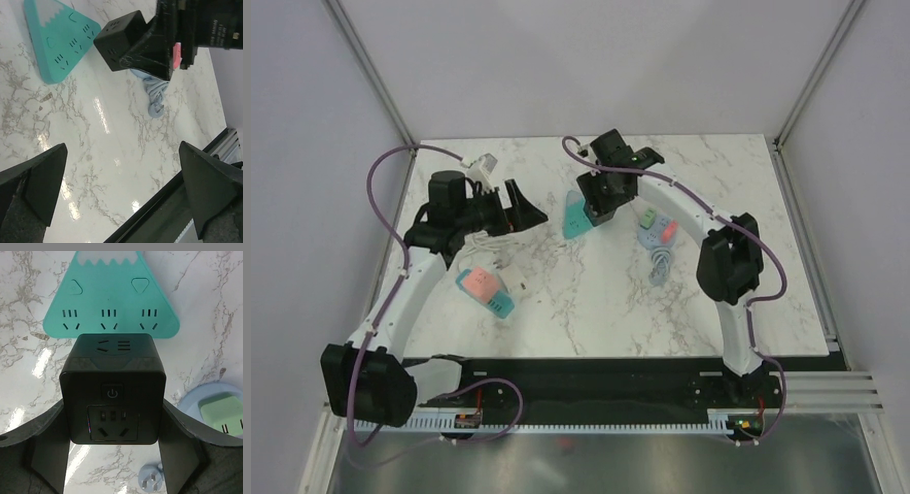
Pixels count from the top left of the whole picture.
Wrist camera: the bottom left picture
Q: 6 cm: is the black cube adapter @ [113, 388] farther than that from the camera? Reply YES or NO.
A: YES
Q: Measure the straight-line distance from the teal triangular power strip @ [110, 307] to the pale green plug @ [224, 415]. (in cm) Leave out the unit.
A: 16.0
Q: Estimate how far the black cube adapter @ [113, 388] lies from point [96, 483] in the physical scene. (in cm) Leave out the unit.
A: 28.9
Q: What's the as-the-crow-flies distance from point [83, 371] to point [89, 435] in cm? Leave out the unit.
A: 4.7
